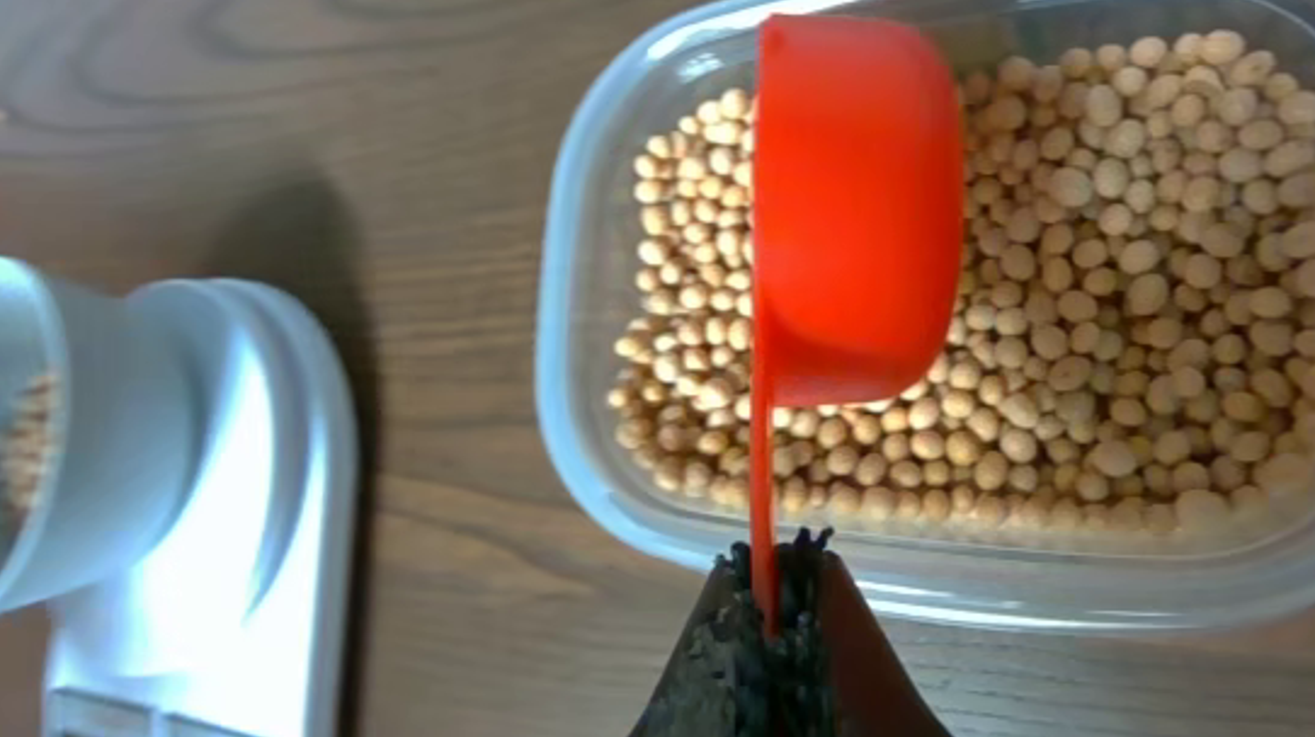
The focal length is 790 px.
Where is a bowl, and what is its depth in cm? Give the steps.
Pixel: (66, 333)
Edges: (92, 292), (92, 583)
Size in pixels = 583 - 292 = 291 px
Real size: about 9.4 cm
Depth = focal length * real size / size in pixels = 790 * 9.4 / 291 = 25.5 cm
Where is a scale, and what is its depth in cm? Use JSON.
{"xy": [195, 653], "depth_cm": 26.6}
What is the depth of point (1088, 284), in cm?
15.3
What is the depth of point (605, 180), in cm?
17.6
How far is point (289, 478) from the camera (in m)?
0.261
